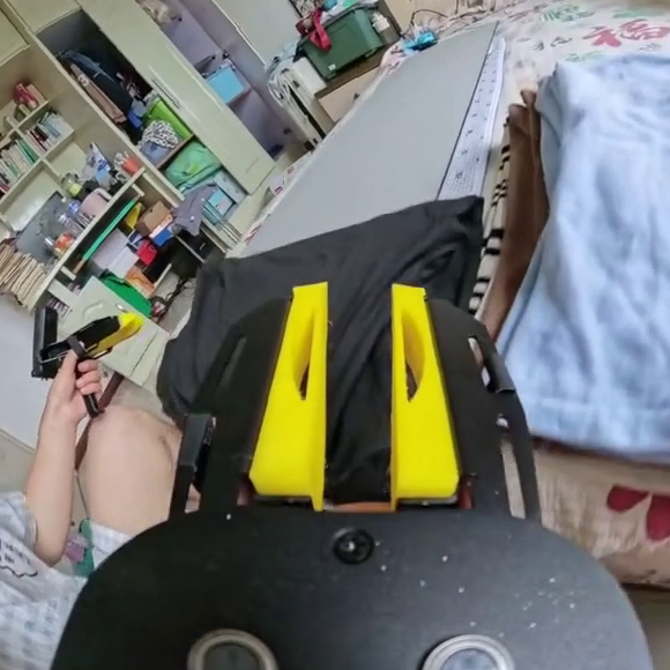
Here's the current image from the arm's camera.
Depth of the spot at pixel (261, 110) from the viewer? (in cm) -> About 252.2 centimeters.
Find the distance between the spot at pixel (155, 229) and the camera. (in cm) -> Looks like 199.1 centimeters.
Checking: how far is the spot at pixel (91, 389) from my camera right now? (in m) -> 0.417 meters or so.
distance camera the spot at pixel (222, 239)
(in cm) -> That's 224.1 centimeters.
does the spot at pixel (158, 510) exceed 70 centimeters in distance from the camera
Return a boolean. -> false
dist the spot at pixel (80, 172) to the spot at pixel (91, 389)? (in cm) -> Just about 249.4 centimeters.
